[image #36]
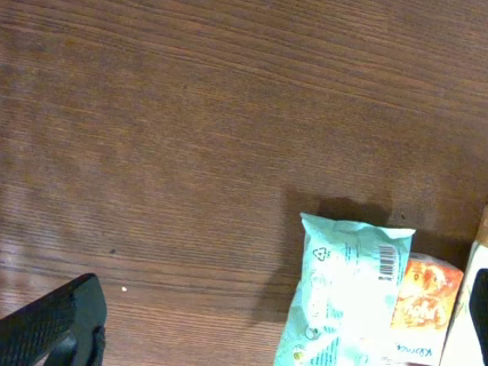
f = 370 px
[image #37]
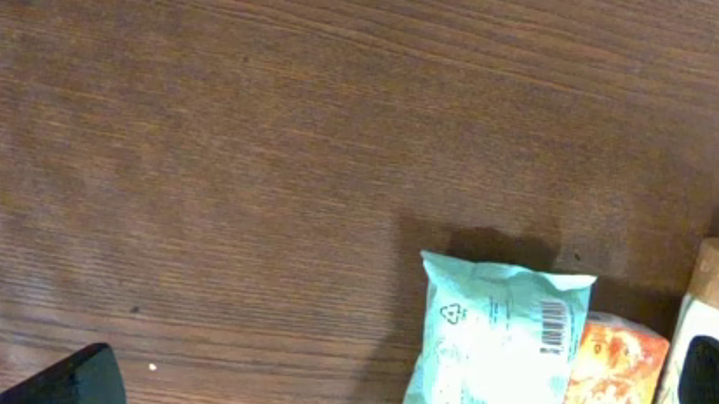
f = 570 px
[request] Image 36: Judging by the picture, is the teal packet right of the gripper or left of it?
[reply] Right.
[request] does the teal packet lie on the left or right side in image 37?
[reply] Right.
